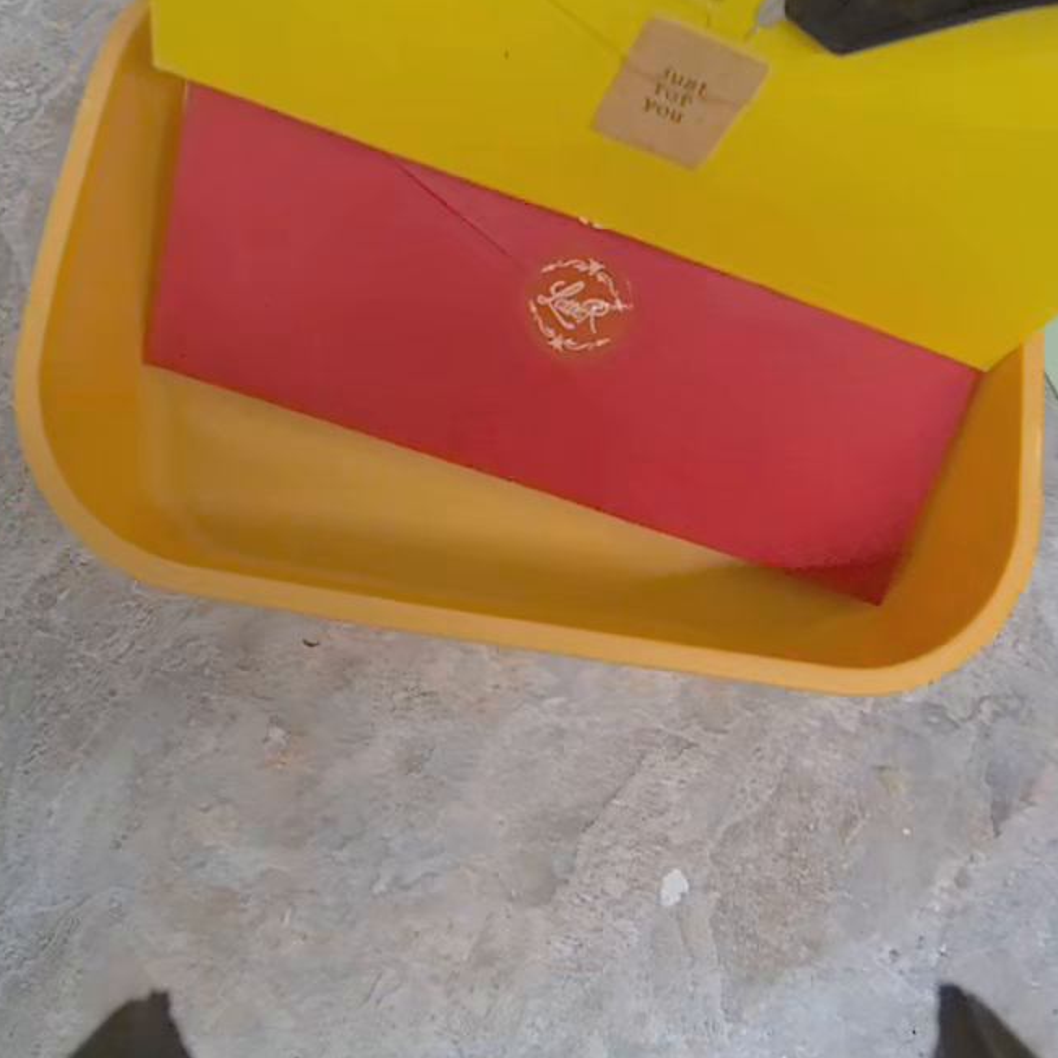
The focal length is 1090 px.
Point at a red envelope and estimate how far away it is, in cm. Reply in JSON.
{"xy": [395, 343], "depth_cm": 28.8}
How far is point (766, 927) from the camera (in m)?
0.290
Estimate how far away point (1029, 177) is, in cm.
23.6
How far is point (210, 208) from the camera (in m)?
0.276
